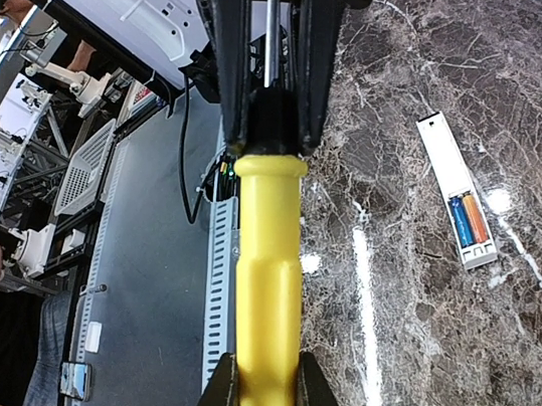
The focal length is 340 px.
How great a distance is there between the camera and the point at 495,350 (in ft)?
0.689

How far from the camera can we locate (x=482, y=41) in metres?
0.321

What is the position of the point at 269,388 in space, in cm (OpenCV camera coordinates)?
(0.0, 4.6, 7.8)

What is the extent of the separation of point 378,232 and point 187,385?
11.27 inches

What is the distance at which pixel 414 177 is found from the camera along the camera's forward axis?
317 millimetres

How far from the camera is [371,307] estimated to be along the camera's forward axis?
29.1 cm

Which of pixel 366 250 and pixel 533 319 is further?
pixel 366 250

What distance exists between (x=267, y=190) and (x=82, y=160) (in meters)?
1.187

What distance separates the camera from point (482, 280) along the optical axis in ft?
0.787

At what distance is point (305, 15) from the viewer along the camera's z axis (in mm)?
73

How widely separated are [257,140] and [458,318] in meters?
0.245

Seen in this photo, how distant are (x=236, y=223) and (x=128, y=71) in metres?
0.455

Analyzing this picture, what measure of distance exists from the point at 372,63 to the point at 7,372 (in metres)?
1.100

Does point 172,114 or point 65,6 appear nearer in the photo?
point 65,6

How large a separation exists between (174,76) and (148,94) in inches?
6.06

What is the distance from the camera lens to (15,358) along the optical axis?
69.7cm

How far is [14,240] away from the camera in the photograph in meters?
0.787

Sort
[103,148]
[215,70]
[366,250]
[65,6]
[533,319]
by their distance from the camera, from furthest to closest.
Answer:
[103,148] → [65,6] → [215,70] → [366,250] → [533,319]

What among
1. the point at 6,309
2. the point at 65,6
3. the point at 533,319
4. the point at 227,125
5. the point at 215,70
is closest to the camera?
the point at 227,125

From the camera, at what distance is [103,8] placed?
1.735 feet

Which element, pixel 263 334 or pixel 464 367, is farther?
pixel 464 367

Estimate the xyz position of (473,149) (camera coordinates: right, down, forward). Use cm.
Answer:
(19.3, -5.0, 28.9)

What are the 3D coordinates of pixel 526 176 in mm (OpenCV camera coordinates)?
(224, -22, 245)
